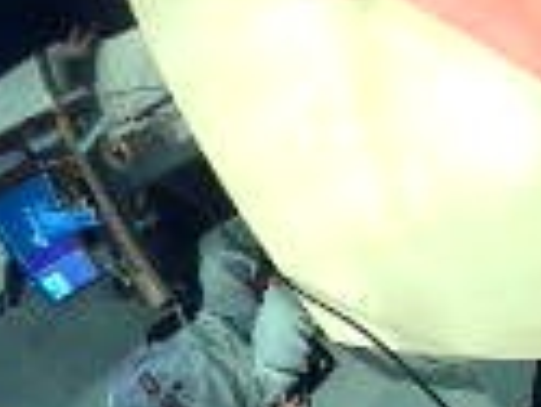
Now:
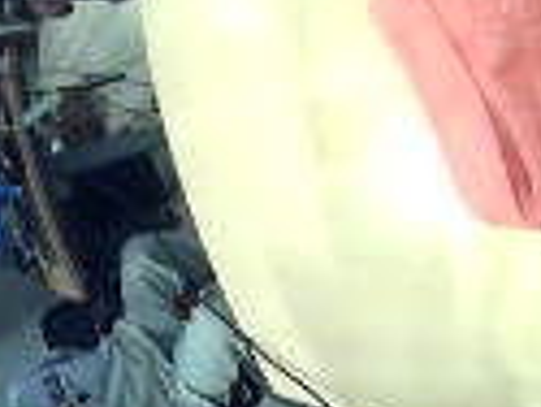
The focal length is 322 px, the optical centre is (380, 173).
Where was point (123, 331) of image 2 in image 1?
[205, 322]
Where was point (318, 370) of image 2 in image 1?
[344, 291]
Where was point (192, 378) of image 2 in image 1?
[270, 356]
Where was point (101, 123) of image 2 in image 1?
[164, 144]
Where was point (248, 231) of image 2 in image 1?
[233, 134]
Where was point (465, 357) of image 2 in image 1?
[498, 217]
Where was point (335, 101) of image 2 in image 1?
out of view
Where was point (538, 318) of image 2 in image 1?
out of view
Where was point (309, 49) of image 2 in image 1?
out of view
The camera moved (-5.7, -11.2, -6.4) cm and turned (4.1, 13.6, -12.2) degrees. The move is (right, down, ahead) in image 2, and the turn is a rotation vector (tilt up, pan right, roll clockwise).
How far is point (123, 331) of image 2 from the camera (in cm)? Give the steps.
Match in image 1: (205, 322)
Lens distortion: too large to triangulate
Depth ≈ 83.7 cm
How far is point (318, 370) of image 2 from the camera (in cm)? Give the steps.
Match in image 1: (344, 291)
Lens distortion: too large to triangulate
Depth ≈ 34.4 cm
